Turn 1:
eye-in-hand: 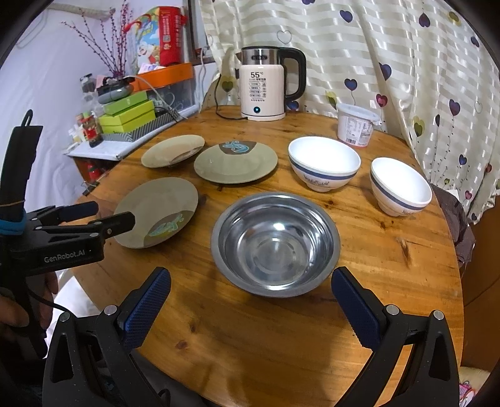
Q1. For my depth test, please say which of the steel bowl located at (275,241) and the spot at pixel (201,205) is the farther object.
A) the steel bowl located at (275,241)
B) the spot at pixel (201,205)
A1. B) the spot at pixel (201,205)

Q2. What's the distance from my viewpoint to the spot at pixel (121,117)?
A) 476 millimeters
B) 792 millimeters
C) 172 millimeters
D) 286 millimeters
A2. A) 476 millimeters

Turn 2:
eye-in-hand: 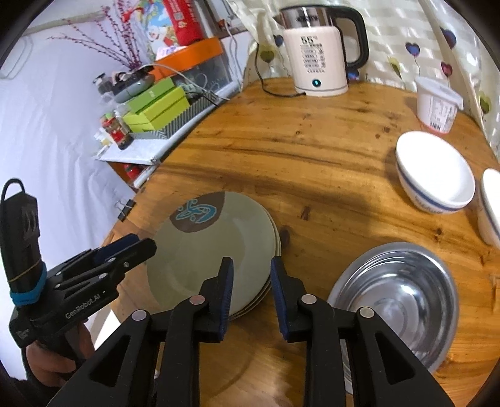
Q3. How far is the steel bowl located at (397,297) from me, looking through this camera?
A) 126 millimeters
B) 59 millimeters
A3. A) 126 millimeters

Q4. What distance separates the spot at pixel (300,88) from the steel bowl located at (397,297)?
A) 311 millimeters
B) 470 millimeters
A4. B) 470 millimeters

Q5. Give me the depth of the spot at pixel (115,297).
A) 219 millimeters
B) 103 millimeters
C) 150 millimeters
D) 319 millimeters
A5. B) 103 millimeters

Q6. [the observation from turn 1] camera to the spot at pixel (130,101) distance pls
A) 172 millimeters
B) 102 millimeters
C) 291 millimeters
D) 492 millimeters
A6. D) 492 millimeters

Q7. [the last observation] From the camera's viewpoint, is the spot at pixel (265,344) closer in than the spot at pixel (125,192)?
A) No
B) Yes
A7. B) Yes

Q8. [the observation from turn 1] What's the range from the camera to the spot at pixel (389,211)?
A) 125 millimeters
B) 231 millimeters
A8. B) 231 millimeters

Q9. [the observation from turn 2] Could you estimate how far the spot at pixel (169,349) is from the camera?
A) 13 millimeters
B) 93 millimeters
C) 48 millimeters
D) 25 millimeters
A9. C) 48 millimeters

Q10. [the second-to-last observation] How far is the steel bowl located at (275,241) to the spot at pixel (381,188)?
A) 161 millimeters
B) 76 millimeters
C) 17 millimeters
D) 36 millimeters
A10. A) 161 millimeters

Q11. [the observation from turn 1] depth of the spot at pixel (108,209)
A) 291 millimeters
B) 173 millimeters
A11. A) 291 millimeters

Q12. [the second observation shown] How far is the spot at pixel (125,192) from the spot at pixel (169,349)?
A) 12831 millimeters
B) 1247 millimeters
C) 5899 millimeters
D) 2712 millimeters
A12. B) 1247 millimeters

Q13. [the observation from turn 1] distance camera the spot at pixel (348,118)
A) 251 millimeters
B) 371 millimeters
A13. B) 371 millimeters

